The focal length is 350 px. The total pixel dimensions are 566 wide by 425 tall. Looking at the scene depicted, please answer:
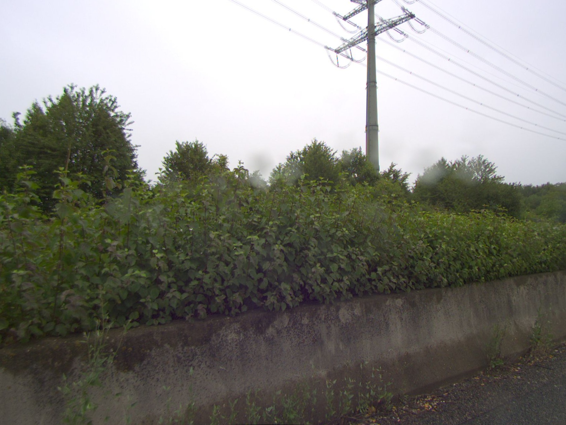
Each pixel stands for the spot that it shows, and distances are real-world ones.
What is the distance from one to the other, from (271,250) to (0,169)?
27111 millimetres

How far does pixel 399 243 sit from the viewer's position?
333 cm

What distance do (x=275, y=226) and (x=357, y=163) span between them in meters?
42.0

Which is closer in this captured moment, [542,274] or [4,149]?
[542,274]

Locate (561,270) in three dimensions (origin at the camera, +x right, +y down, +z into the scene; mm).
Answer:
(3884, 776, 4982)

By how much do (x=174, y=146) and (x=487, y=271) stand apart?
31.2 m

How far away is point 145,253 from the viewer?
8.67 feet

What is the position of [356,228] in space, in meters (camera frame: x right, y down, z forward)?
(0.69, 0.15, 3.34)

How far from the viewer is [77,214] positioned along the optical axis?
89.9 inches

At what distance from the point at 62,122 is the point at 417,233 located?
2671cm

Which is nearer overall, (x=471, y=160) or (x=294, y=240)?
(x=294, y=240)

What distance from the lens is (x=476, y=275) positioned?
386 centimetres

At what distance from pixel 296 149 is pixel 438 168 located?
22.1 m

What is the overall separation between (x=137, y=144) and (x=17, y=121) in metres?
9.56

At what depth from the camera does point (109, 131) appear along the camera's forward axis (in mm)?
24793

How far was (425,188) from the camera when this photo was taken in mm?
46398

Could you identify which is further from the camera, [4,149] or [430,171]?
[430,171]

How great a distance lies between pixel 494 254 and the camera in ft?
13.5

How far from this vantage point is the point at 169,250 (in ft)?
8.95

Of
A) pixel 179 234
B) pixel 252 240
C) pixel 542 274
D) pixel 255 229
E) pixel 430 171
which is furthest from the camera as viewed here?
pixel 430 171

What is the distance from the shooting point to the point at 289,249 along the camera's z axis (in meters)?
2.71

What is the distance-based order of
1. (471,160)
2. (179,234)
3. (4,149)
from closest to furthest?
(179,234) → (4,149) → (471,160)

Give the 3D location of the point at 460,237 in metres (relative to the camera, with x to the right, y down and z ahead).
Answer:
(1.88, 0.26, 3.75)
